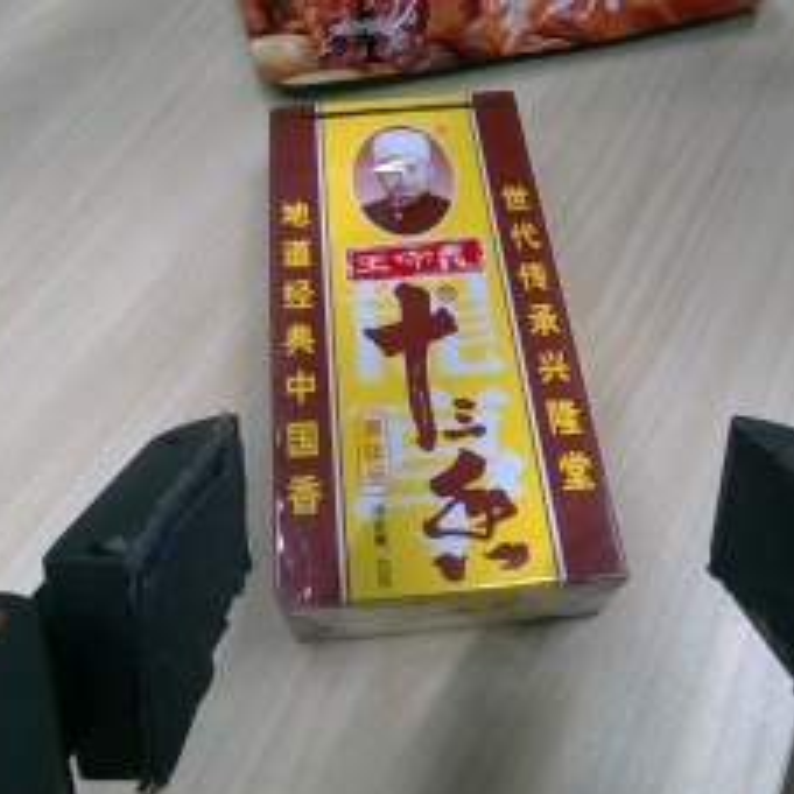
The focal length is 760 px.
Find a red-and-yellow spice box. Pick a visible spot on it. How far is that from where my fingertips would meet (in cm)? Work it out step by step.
Where the fingertips would meet: pixel (481, 470), depth ~ 11.4 cm
Red-and-yellow spice box: pixel (435, 351), depth ~ 14.4 cm
Ahead = object depth - fingertip depth = 14.4 - 11.4 = 3.0 cm
Right of the fingertips ~ -0.6 cm
Down from the fingertips ~ -2.0 cm
Total distance = sqrt(ahead**2 + right**2 + down**2) = sqrt(3.0**2 + (-0.6)**2 + (-2.0)**2) = 3.7 cm
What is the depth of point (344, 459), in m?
0.133
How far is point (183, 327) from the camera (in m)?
0.176
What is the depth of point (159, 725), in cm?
6.9
